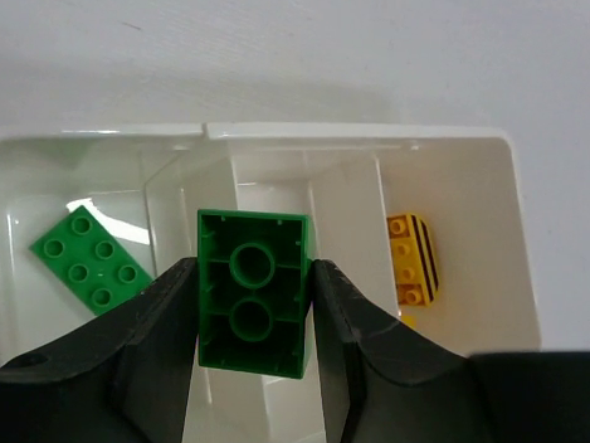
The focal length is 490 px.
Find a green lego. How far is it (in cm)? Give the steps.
Pixel: (77, 248)
Endpoints: (67, 286), (115, 240)
Size in pixels = √((115 − 67)² + (286 − 240)²) = 66 px
Actual size ≈ 3.0 cm
Distance = focal length × actual size / size in pixels = 490 × 3.0 / 66 = 22.3 cm
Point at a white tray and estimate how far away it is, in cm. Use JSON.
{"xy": [253, 442], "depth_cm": 21.9}
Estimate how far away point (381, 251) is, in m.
0.266
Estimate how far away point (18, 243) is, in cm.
22.7
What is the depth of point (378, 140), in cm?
24.1
